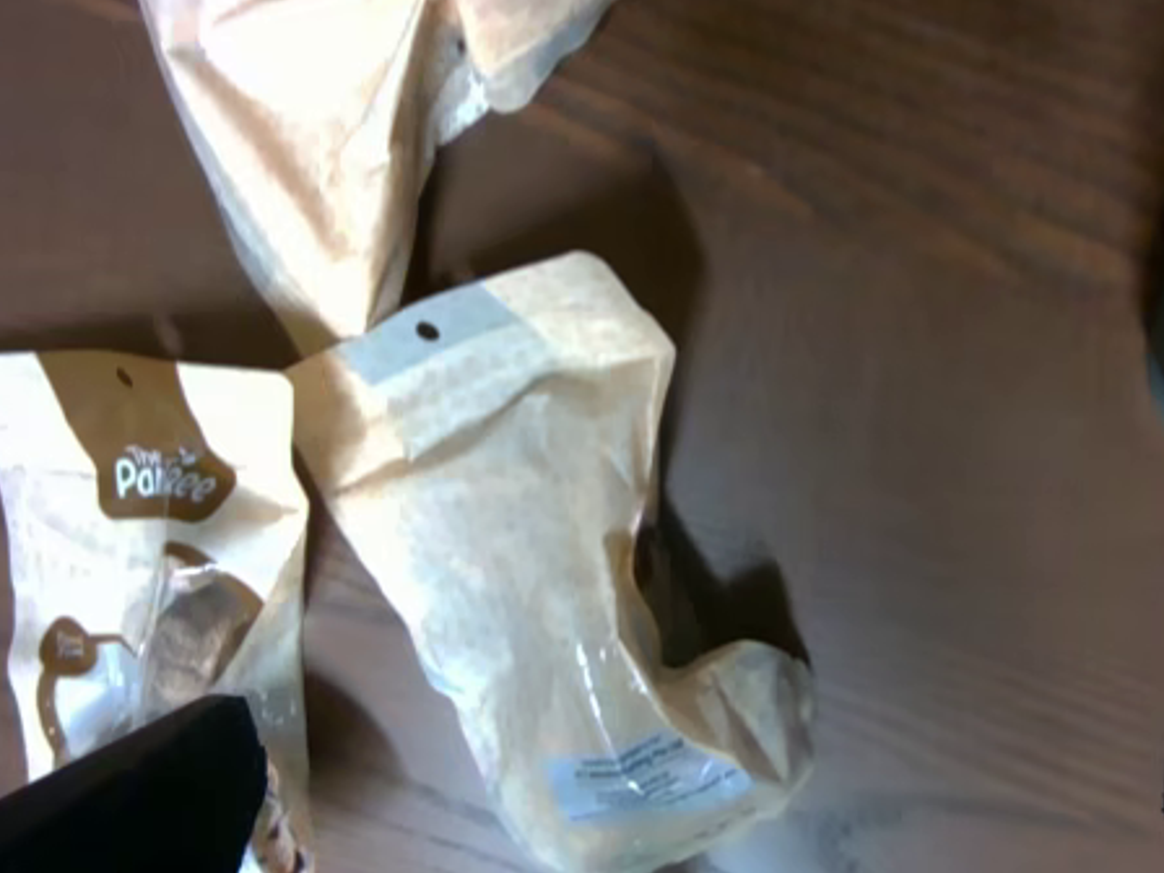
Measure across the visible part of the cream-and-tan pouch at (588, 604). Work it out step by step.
Actual size ~ 20.5 cm
Edge pixels: (435, 297), (708, 843)
Size in pixels = sqrt((708 - 435)**2 + (843 - 297)**2) = 610 px
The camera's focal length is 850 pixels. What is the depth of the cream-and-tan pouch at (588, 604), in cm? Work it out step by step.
Distance = focal length * actual size / size in pixels = 850 * 20.5 / 610 = 28.6 cm
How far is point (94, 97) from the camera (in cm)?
30.2
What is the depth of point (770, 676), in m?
0.278
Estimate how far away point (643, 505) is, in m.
0.259
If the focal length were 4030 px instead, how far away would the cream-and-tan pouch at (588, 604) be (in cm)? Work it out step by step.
Distance = focal length * actual size / size in pixels = 4030 * 20.5 / 610 = 135.4 cm
